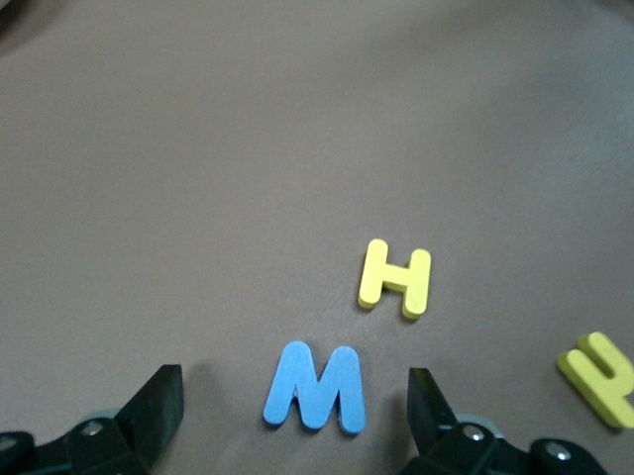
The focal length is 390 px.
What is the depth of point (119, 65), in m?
0.23
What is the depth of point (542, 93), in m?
0.25
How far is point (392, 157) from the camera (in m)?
0.21
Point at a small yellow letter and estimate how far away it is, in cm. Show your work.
Location: (410, 281)
Edge pixels: (363, 271), (428, 287)
Apparent size = √((428 − 363)² + (287 − 271)²) = 67 px
Real size ≈ 3.0 cm
Depth = focal length × real size ÷ apparent size = 390 × 3.0 ÷ 67 = 17.5 cm
